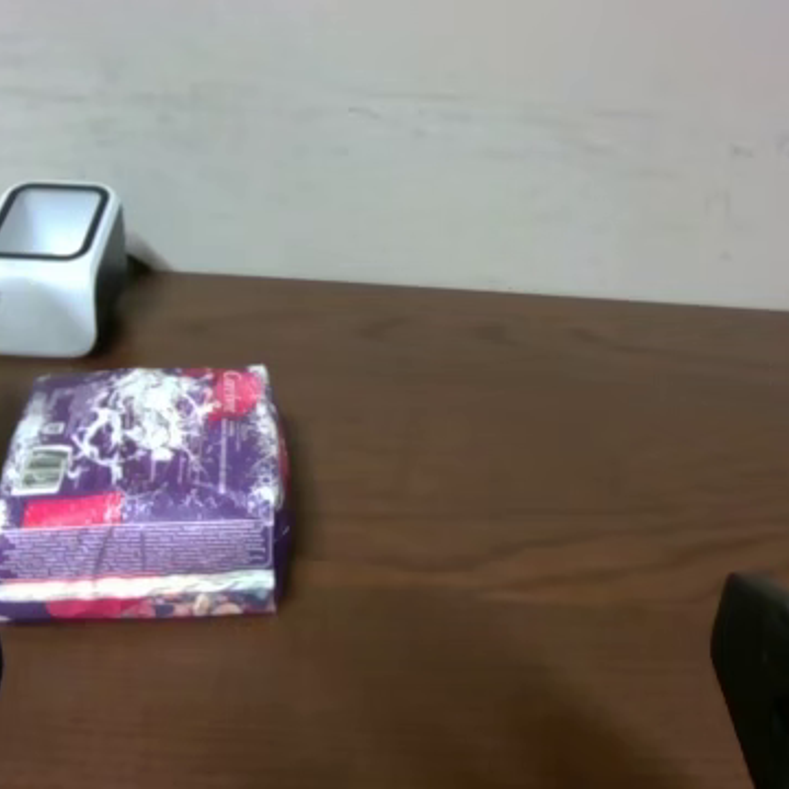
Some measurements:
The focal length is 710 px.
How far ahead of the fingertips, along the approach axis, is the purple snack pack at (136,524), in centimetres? 15.2 centimetres in the pointing direction.
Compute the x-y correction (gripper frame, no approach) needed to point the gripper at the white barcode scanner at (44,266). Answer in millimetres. Move the gripper 193 millimetres to the left and 44 millimetres down.
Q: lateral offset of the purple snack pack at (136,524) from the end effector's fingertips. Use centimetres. I'd say 7.9 centimetres to the left.
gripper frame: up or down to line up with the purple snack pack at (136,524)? In gripper coordinates, pointing straight at the purple snack pack at (136,524) requires the gripper to move down.
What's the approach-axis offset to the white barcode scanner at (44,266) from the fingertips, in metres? That'd be 0.373 metres.
